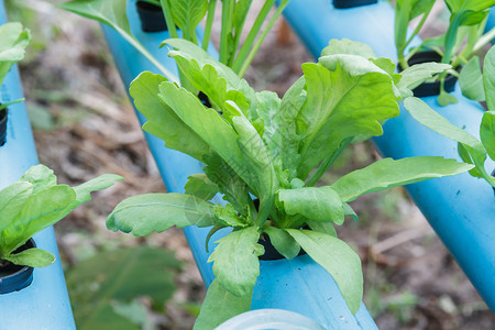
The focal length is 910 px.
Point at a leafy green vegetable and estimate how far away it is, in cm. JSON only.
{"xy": [272, 163], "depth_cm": 69.7}
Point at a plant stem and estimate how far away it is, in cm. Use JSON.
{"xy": [149, 56], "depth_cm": 89.1}
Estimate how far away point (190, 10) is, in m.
0.83
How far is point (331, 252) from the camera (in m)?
0.66
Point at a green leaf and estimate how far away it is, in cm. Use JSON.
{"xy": [395, 175], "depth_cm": 68.5}
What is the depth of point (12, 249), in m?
0.71
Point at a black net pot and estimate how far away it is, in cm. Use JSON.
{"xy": [433, 85], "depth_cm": 86.8}
